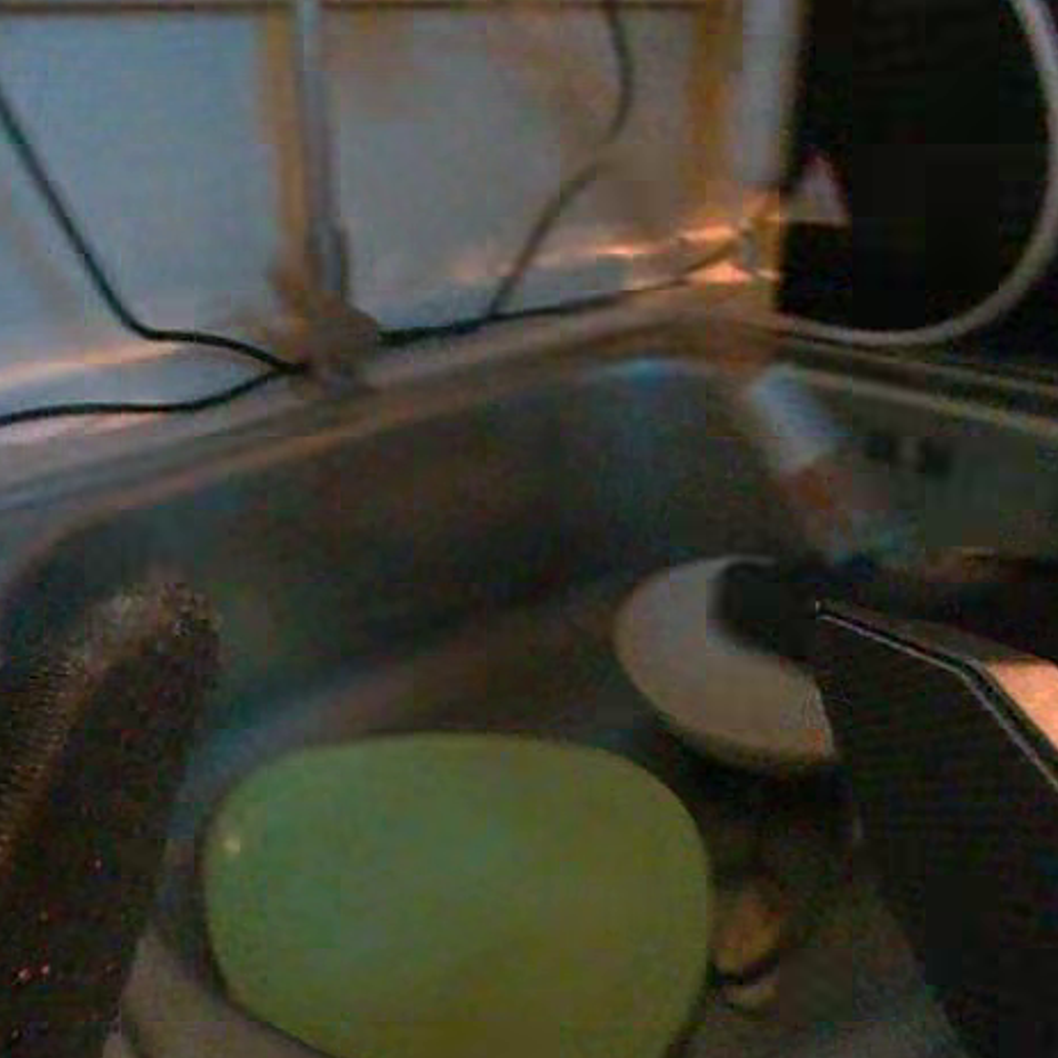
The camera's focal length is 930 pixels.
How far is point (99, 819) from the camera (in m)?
0.075
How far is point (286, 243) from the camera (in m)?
0.526
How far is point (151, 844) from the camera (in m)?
0.086
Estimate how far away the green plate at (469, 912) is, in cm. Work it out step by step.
Physical size ~ 22.8 cm
Edges: (202, 912), (709, 912)
Apparent size = 709 - 202 = 507 px
Depth = focal length * physical size / apparent size = 930 * 22.8 / 507 = 41.8 cm
